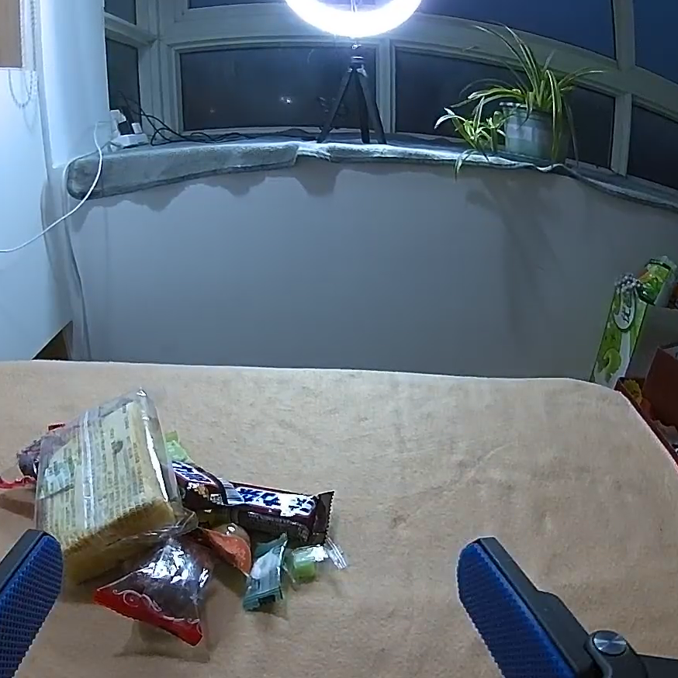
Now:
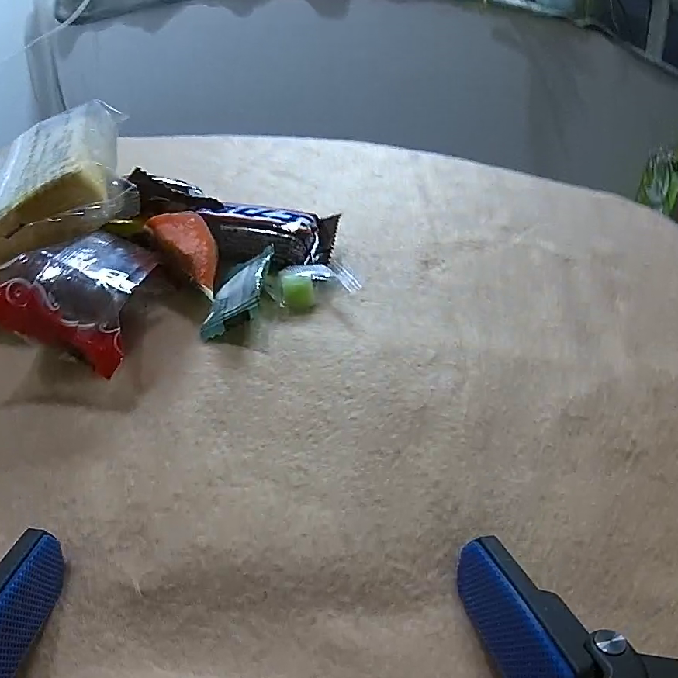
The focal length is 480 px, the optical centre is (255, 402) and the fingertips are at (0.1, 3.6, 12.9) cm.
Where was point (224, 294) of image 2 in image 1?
[257, 575]
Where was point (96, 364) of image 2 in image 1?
[185, 639]
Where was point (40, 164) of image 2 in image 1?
[119, 481]
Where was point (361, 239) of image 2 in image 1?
[348, 502]
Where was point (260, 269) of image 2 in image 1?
[279, 557]
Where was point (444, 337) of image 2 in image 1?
[401, 593]
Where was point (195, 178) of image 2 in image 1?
[221, 443]
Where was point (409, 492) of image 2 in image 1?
out of view
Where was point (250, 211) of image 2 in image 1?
[269, 497]
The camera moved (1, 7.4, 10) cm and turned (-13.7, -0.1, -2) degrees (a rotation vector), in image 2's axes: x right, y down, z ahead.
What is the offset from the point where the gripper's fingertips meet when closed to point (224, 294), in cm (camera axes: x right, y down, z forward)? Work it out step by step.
In image 1: (257, 575)
Lens distortion: too large to triangulate
Depth by eye: about 17.3 cm
Right of the camera = (x - centre x) * depth / focal length = (224 - 255) * 17.3 / 480 = -1.1 cm
Down from the camera = (y - centre y) * depth / focal length = (294 - 402) * 17.3 / 480 = -3.9 cm
From the fingertips = (right, down, depth) - fingertips = (-1.1, -3.9, 17.3) - (0.1, 3.6, 12.9) = (-1.2, -7.5, 4.4) cm
Between the fingers? no
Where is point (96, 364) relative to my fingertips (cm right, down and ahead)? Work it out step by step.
In image 1: (185, 639)
Lens distortion: too large to triangulate
Depth by eye: about 13.9 cm
Right of the camera: about -4.8 cm
Down from the camera: about -1.1 cm
From the fingertips = (right, down, depth) - fingertips = (-4.8, -1.1, 13.9) - (0.1, 3.6, 12.9) = (-4.9, -4.7, 1.0) cm
Between the fingers? no
